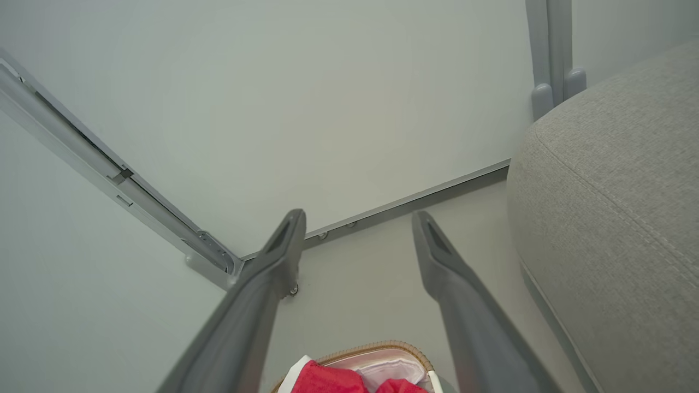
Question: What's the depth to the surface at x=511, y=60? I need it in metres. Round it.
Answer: Roughly 0.52 metres.

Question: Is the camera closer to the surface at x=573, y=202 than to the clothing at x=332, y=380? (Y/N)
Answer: Y

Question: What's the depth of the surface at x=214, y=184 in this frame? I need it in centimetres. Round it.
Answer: I'd estimate 71 centimetres.

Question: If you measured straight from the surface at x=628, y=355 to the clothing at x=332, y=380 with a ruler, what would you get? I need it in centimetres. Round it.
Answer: The distance is about 35 centimetres.

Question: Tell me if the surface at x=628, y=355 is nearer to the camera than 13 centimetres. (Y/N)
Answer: N

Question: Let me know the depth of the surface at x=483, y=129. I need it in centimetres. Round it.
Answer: 60 centimetres or so.

